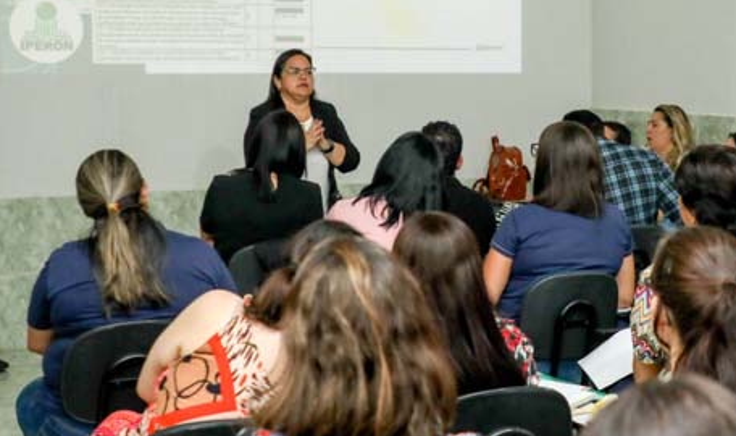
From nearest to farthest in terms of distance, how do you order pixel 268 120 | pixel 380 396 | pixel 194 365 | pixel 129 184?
1. pixel 380 396
2. pixel 194 365
3. pixel 129 184
4. pixel 268 120

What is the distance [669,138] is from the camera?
5.86 metres

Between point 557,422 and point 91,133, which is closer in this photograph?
point 557,422

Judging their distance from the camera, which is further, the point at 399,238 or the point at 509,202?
the point at 509,202

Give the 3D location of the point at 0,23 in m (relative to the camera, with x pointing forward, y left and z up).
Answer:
(6.07, 1.91, 1.02)

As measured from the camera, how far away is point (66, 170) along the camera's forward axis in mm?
6261

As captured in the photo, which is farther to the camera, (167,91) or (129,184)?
(167,91)

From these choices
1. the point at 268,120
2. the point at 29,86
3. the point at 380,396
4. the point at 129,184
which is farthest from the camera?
the point at 29,86

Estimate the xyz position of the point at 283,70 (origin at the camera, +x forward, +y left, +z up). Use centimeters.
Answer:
(550, 41, 71)

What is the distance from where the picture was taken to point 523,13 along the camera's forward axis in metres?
7.07

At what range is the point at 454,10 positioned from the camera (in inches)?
271

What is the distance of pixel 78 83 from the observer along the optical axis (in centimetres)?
622

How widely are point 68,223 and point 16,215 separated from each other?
0.87 ft

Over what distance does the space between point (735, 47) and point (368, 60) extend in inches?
84.1

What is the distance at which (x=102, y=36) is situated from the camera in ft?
20.4

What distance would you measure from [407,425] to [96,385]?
153 centimetres

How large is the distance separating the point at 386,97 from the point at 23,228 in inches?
85.3

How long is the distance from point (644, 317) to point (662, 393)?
156 centimetres

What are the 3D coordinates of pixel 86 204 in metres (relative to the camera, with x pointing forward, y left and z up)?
(3.05, 0.73, 0.04)

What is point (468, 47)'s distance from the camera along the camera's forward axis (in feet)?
22.8

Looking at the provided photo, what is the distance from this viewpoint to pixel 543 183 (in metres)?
3.66

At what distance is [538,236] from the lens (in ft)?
11.7

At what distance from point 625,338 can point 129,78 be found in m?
4.04
